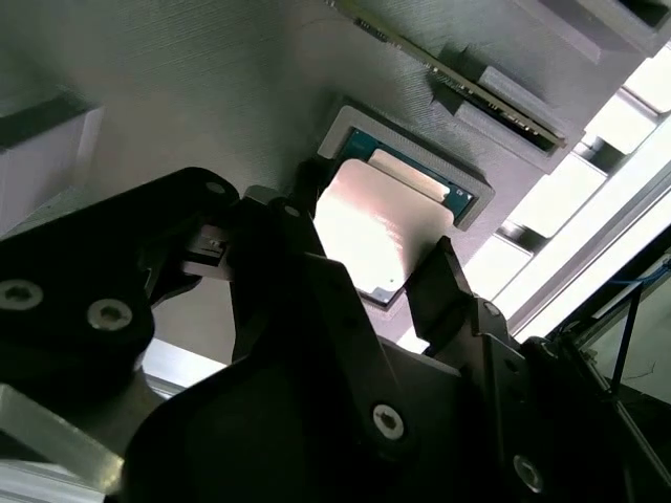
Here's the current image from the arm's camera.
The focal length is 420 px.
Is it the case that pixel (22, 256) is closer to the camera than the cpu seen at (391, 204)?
yes
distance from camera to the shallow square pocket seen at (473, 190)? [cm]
13.5 cm
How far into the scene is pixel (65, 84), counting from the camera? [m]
0.130 m
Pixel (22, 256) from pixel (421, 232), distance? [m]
0.109 m
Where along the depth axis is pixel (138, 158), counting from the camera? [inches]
5.6 in
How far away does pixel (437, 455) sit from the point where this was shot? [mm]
68 mm
